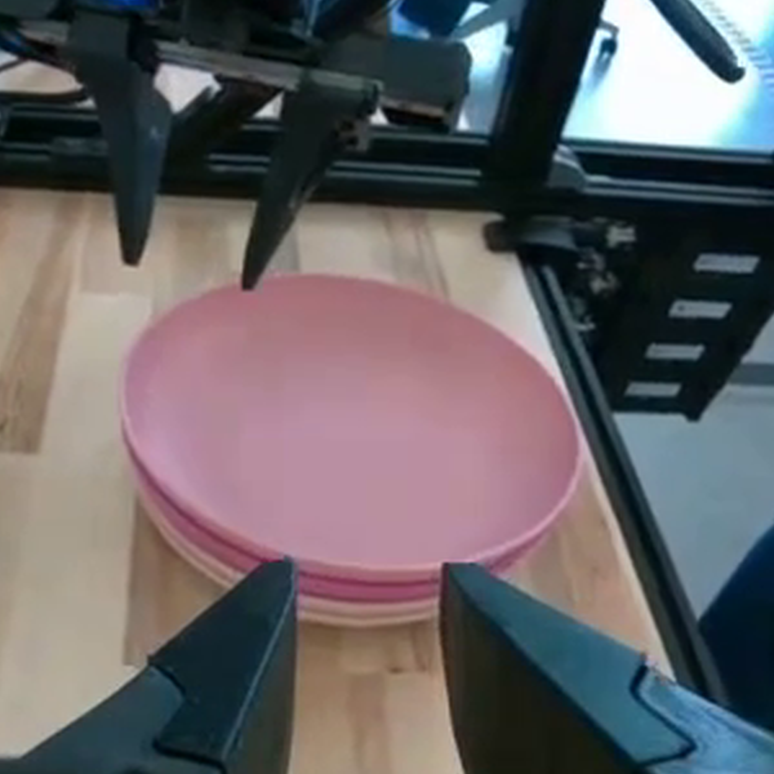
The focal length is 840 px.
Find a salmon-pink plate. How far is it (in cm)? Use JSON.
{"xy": [349, 426], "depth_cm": 39.1}
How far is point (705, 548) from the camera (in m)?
1.347
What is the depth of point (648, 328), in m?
0.623
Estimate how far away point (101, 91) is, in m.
0.313
